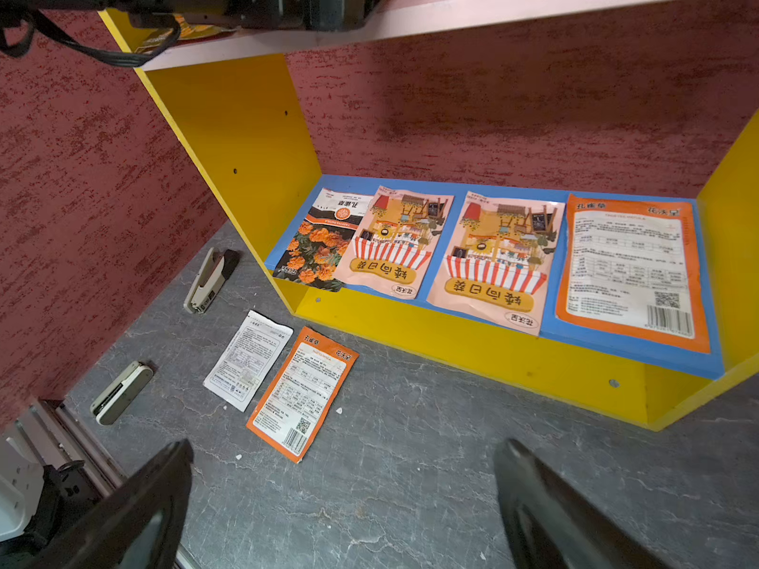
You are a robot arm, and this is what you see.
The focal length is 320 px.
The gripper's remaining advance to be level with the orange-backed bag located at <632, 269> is 9.1 in.
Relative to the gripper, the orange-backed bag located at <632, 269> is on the right.
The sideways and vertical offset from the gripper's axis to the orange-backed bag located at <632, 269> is 11.6 in right and 1.9 in down.
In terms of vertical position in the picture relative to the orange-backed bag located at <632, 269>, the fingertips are further down.
